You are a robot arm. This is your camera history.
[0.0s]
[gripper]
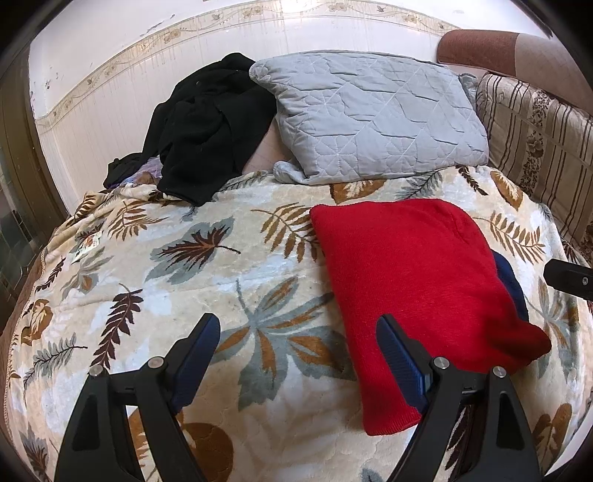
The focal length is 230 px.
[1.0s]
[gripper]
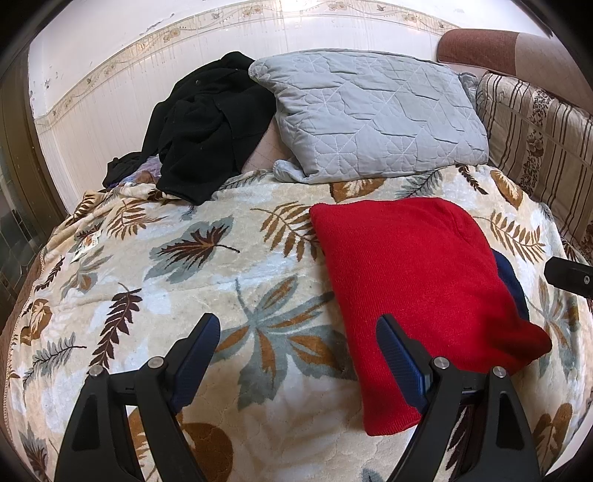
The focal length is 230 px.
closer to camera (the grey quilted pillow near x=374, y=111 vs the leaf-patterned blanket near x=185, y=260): the leaf-patterned blanket
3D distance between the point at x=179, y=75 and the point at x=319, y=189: 0.706 metres
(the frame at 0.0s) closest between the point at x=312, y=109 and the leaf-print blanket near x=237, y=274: the leaf-print blanket near x=237, y=274
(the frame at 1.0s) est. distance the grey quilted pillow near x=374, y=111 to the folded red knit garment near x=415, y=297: 0.389 metres
